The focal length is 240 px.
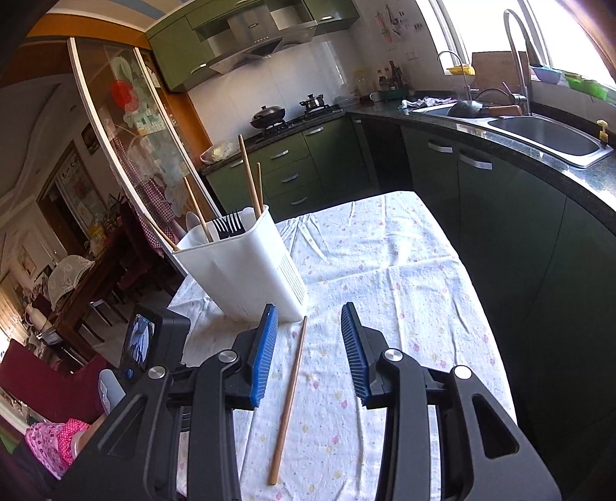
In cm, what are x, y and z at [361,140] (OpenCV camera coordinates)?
(41.3, -85.7, 160.0)

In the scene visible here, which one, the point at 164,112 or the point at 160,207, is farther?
the point at 164,112

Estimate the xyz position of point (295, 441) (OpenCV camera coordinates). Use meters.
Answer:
(-0.011, 0.196, 0.193)

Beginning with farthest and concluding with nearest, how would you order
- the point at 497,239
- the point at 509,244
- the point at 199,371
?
the point at 497,239 > the point at 509,244 > the point at 199,371

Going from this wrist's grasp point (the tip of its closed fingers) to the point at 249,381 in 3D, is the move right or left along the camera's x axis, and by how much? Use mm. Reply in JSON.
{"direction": "left", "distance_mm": 20}

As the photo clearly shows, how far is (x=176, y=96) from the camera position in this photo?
1.574 meters

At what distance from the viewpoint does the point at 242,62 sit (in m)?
1.595

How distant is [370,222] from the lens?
447 mm

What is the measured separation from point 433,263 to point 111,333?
2.988m

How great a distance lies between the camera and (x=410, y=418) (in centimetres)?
5.0

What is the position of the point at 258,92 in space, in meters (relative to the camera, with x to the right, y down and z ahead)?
(-0.456, -1.543, 1.845)

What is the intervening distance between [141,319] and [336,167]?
6.150 ft

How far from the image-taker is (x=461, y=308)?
0.238 meters

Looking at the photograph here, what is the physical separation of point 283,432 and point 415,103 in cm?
133.5

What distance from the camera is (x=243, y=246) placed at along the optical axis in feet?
0.798

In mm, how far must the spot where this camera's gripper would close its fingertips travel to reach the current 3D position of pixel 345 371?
154

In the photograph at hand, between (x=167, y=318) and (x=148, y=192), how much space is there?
128.0cm

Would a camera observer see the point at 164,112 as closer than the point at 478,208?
No

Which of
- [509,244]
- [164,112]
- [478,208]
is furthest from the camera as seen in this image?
[164,112]

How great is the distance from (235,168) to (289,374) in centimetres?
180.4

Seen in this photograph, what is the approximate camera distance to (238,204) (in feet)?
6.437

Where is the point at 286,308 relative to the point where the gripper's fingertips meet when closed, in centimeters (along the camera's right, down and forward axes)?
(-2.7, 3.4, 17.7)

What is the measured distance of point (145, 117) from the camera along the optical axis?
113.1 cm

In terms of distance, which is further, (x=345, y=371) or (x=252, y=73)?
(x=252, y=73)

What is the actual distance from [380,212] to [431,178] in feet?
1.728

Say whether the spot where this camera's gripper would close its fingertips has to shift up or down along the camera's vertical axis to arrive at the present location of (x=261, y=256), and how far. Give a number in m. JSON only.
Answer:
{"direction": "up", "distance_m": 0.034}

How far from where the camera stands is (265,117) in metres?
1.688
